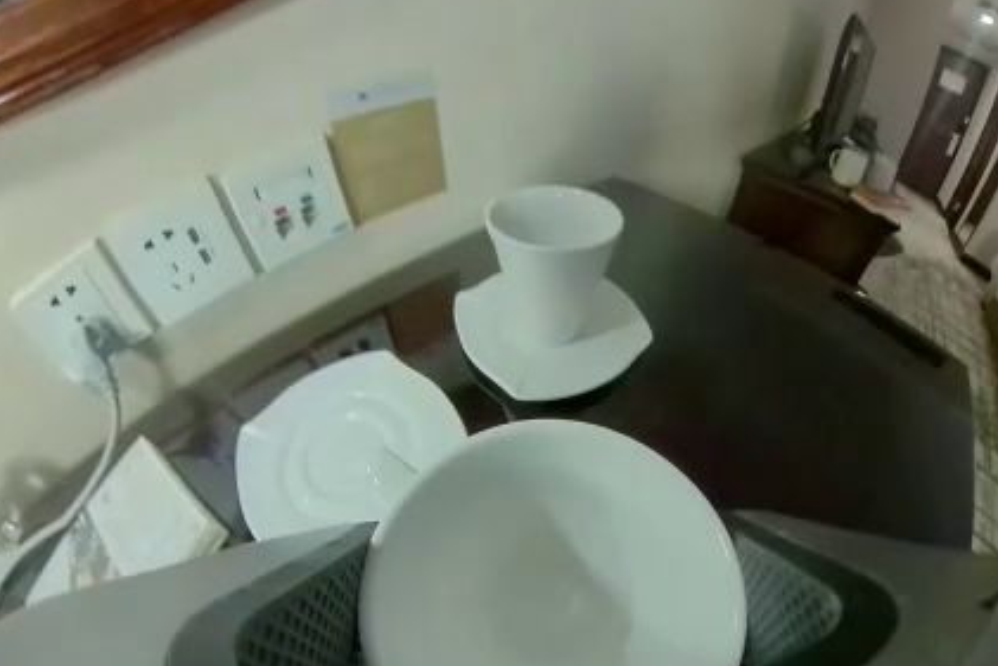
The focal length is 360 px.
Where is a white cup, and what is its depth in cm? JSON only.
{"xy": [551, 235], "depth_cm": 25.6}
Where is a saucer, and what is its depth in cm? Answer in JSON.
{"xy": [309, 451], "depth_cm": 19.7}
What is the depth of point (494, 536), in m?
0.10
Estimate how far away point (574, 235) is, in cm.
25.2
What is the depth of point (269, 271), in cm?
25.7
